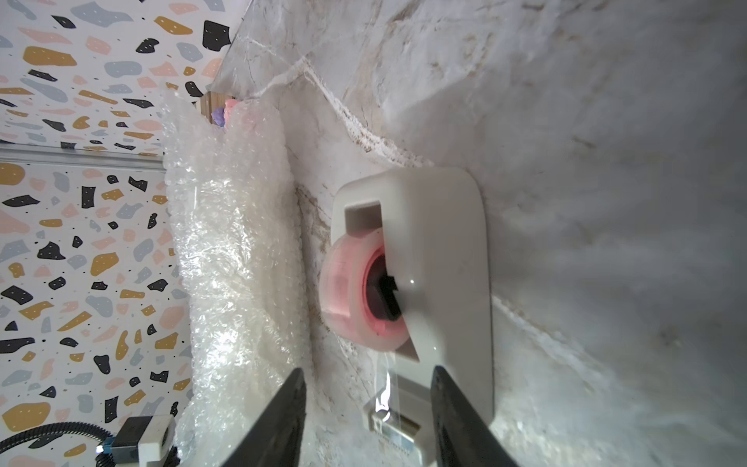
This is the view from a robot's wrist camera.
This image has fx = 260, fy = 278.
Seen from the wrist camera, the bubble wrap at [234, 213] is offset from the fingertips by 9.3 cm left.
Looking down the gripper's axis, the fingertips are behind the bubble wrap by 10.3 cm.
